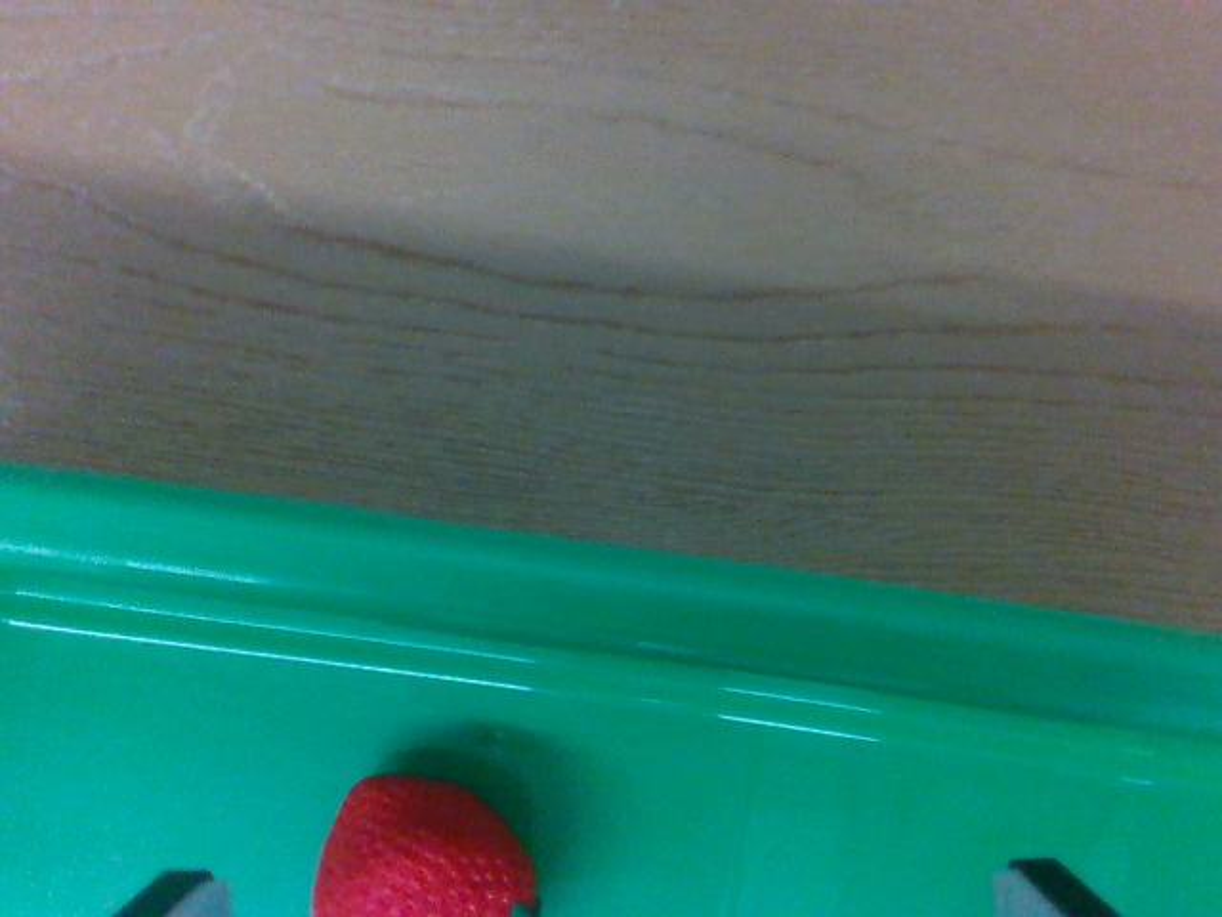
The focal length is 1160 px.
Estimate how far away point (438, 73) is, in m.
0.280
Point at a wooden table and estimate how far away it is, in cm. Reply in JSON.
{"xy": [611, 289], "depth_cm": 27.8}
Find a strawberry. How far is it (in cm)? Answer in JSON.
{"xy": [424, 851], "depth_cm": 23.2}
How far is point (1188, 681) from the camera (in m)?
0.146
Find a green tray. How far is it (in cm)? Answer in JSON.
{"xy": [804, 640], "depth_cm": 14.4}
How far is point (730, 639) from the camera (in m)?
0.145
